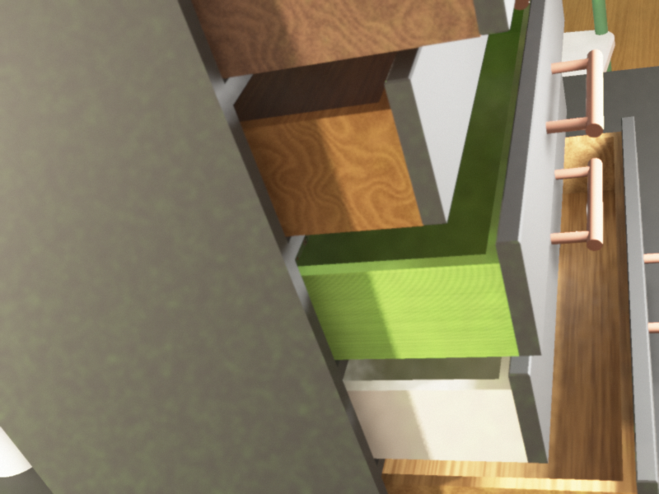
nearer of the surface at 137,221 and the surface at 575,312: the surface at 137,221
depth to the surface at 3,425: 59.0 centimetres
range to the surface at 647,216: 80.9 centimetres
the surface at 150,65 z-depth: 36.0 centimetres
lens-to-surface at 382,56 distance: 56.7 centimetres
the surface at 150,65 ↔ the surface at 575,312 distance: 48.0 centimetres
lens-to-surface at 131,133 distance: 38.8 centimetres
